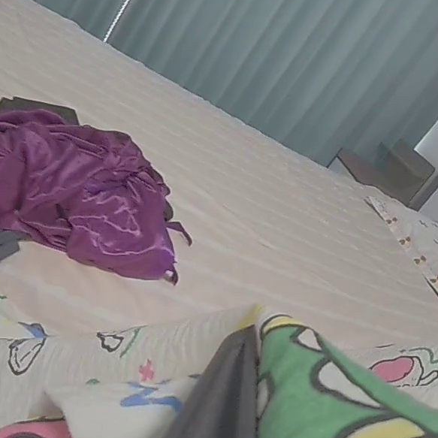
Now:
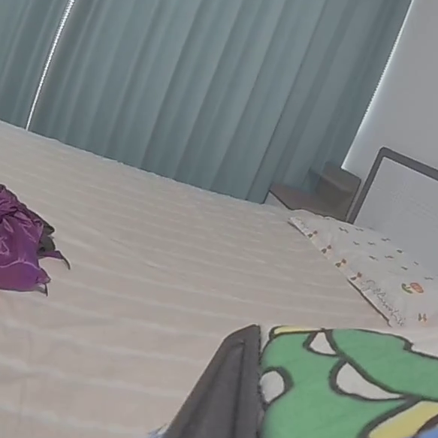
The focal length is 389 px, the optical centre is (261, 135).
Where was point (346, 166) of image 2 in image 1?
[420, 149]
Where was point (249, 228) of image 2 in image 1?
[334, 202]
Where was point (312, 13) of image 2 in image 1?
out of view
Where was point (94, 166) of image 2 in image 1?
[183, 103]
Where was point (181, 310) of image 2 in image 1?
[306, 309]
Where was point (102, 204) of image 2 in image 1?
[201, 155]
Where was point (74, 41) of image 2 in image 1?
out of view
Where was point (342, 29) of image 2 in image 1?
out of view
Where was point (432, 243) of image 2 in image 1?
out of view
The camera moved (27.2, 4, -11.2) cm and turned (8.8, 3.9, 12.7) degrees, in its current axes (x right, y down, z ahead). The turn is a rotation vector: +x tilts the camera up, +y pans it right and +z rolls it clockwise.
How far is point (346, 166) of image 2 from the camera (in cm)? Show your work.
In image 1: (420, 149)
Lens distortion: too large to triangulate
Depth ~ 218.3 cm
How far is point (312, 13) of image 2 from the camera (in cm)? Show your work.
In image 1: out of view, so can't triangulate
Depth ~ 196.5 cm
